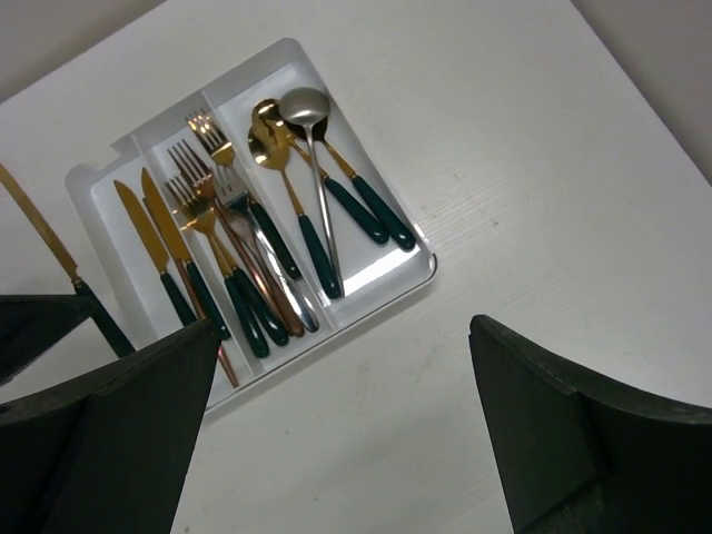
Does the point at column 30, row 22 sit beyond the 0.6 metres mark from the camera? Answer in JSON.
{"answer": false}
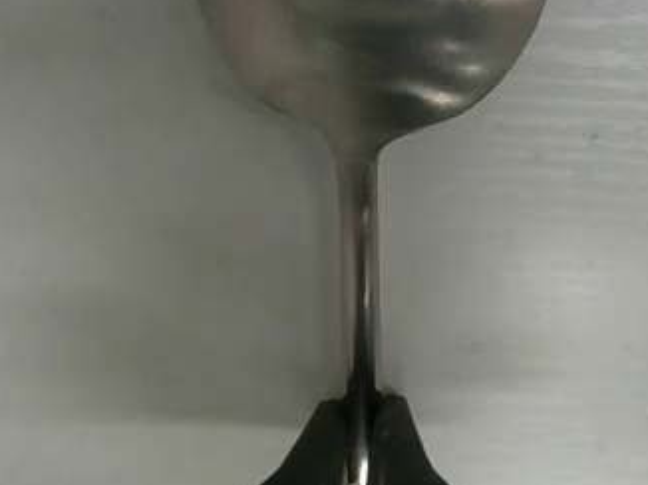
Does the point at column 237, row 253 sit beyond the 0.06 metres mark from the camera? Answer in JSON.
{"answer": true}
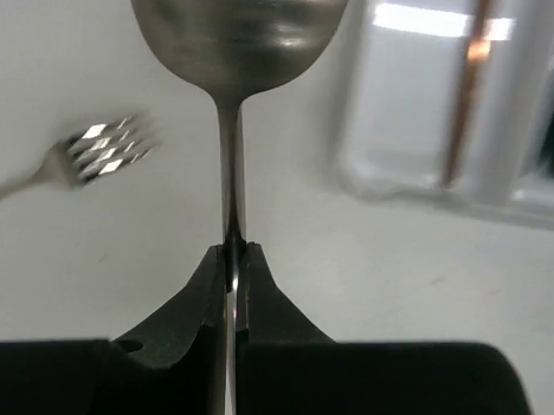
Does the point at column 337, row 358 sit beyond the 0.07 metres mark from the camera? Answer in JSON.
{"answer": false}
